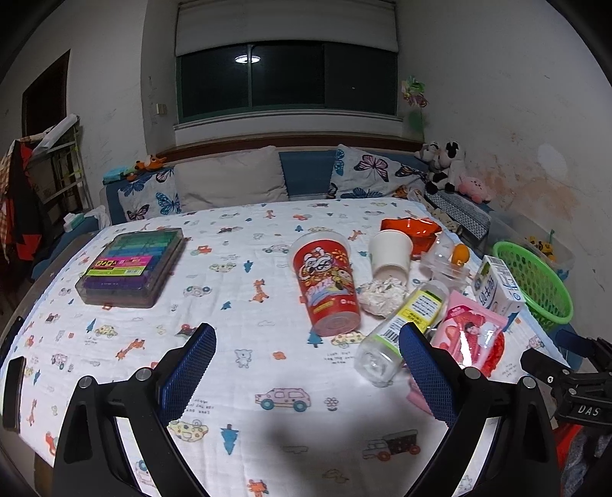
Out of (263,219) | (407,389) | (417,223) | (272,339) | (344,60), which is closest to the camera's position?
(407,389)

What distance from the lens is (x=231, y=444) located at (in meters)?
0.161

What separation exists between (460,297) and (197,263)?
1.394 ft

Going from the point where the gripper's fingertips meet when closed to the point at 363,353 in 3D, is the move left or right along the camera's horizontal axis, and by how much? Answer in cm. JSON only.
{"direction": "right", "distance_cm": 5.7}

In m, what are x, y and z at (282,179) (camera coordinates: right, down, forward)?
(-0.124, -0.447, 1.248)

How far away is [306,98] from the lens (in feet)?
5.801

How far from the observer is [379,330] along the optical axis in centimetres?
21.3

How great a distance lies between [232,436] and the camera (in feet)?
0.552

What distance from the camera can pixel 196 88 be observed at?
1.556m

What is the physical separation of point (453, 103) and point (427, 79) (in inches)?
15.59

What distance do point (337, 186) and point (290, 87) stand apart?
1253 mm

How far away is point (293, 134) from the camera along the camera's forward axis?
1480 millimetres

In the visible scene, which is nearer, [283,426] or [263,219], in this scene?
[283,426]

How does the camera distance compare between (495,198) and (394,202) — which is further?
(495,198)

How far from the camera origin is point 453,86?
1.038 m

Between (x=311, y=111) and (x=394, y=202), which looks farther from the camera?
(x=311, y=111)

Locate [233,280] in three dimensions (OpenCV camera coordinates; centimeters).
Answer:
(-11.7, 3.4, 37.1)

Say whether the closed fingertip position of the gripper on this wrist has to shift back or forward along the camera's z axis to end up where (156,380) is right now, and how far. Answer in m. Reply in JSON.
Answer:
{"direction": "back", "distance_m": 0.069}

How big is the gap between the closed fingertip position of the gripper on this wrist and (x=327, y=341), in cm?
15.4

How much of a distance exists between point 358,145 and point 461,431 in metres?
1.763

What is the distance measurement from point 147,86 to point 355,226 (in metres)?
1.740

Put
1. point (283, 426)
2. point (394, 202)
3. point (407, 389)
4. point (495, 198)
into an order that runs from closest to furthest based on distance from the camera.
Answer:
point (283, 426)
point (407, 389)
point (394, 202)
point (495, 198)

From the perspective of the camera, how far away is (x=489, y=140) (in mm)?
923

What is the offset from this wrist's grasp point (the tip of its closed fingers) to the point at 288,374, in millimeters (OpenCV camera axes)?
(-18, 88, 101)

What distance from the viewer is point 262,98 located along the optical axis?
172.0 cm

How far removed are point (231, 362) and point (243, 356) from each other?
0.016 meters

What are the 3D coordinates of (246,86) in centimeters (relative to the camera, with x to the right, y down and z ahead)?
(-52.5, -155.0, 163.6)
